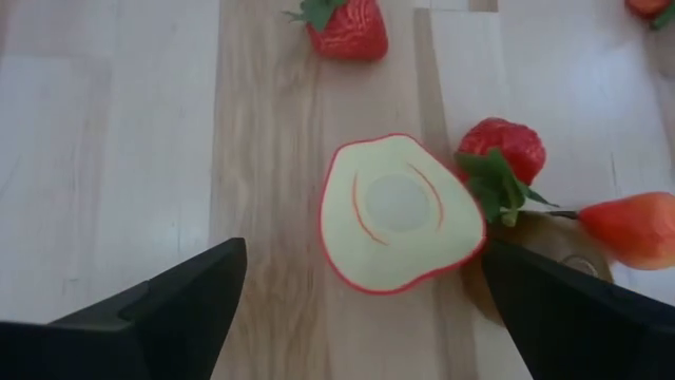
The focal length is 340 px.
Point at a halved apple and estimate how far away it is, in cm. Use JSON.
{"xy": [402, 216], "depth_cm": 11.3}
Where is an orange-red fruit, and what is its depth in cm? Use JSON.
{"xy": [629, 222], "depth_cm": 13.1}
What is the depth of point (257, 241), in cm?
13.7
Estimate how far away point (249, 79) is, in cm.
14.9
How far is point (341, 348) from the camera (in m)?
0.132
